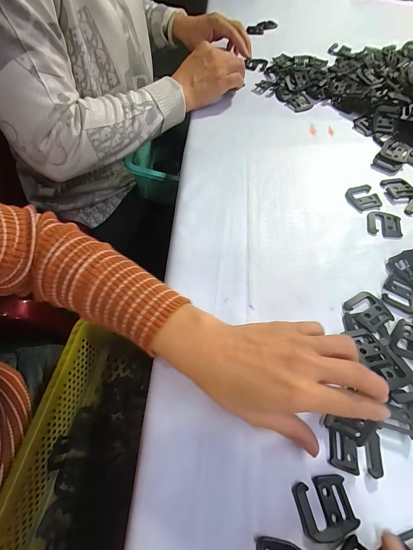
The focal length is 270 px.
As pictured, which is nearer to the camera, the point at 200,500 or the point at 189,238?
the point at 200,500

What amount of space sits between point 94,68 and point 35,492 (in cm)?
56.2

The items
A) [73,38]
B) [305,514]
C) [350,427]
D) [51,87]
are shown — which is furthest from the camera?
[73,38]

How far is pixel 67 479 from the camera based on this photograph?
34.8 cm

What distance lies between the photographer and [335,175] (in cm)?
38.0

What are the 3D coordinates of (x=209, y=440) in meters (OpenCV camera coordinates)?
(0.002, 0.137, 0.221)

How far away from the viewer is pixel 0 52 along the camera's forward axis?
0.890 ft

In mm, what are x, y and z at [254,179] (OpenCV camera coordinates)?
(67, -134, 373)

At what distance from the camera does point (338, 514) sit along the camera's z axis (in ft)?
0.650

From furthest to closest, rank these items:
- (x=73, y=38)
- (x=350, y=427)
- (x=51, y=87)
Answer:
(x=73, y=38) → (x=51, y=87) → (x=350, y=427)

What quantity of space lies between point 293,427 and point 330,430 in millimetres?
48

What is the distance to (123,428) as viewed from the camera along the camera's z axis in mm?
385

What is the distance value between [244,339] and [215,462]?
0.106m

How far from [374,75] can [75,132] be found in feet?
1.683

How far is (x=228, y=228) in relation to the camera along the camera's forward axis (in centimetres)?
32.8

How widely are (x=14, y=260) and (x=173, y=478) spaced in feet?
0.721

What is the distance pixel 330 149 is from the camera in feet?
1.341

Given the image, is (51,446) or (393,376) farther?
(51,446)

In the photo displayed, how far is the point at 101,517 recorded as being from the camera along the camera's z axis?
0.337 m

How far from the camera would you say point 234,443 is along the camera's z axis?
8.63 inches

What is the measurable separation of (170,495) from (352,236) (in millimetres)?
321

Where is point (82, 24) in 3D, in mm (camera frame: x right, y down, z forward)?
(-166, -336, 358)

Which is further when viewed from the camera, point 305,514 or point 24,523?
point 24,523
